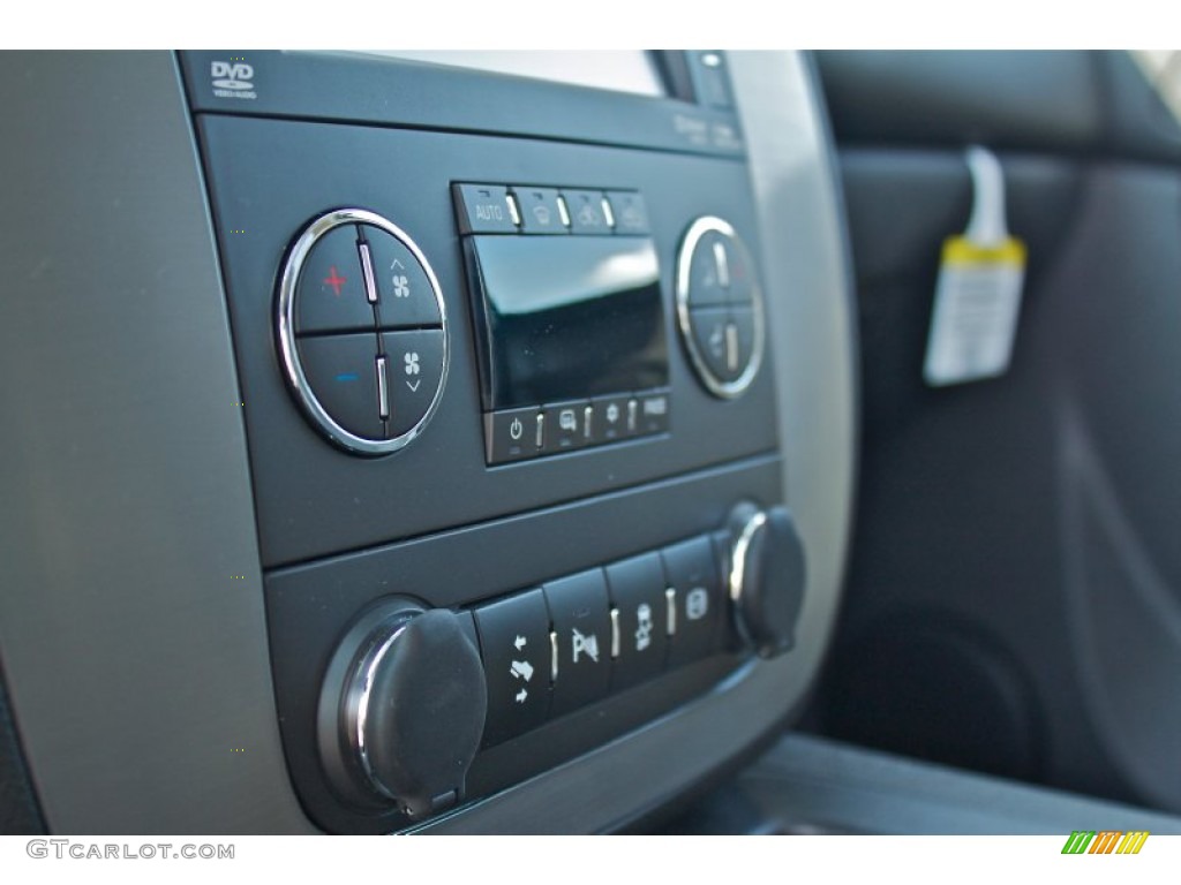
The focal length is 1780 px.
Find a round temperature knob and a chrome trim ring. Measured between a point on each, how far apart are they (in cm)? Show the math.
Round temperature knob: at (362, 332), depth ~ 45.5 cm
Chrome trim ring: at (290, 332), depth ~ 44.5 cm
Difference in the image plane ~ 1.7 cm
Depth difference = 45.5 - 44.5 = 1.0 cm
Distance = sqrt(difference in the image plane**2 + depth difference**2) = sqrt(1.7**2 + 1.0**2) = 2.0 cm
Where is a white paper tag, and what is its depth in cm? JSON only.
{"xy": [977, 287], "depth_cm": 80.6}
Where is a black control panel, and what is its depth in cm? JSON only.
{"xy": [493, 431], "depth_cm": 48.8}
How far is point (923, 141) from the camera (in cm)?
77.9
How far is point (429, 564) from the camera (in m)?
0.478
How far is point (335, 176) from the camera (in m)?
0.459
